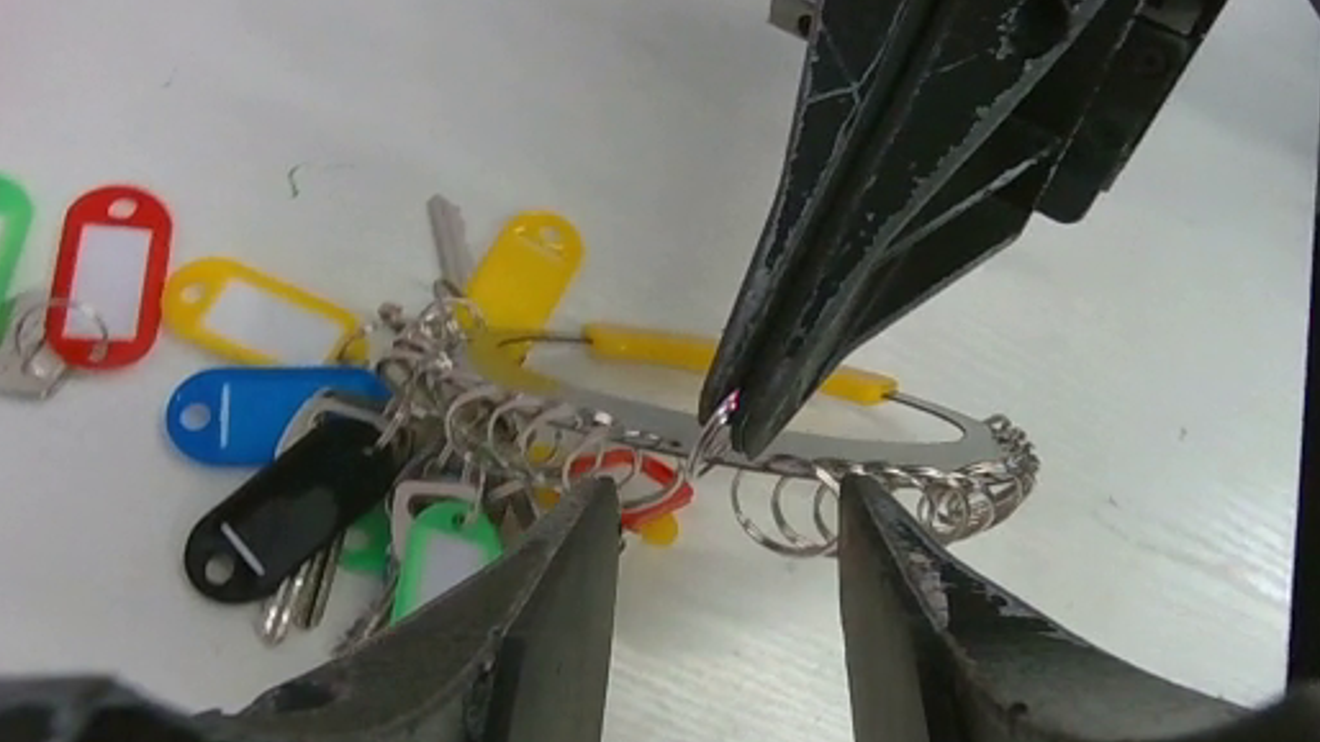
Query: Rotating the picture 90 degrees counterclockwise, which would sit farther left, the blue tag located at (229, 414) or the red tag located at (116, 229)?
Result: The red tag.
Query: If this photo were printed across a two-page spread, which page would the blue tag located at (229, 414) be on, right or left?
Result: Left.
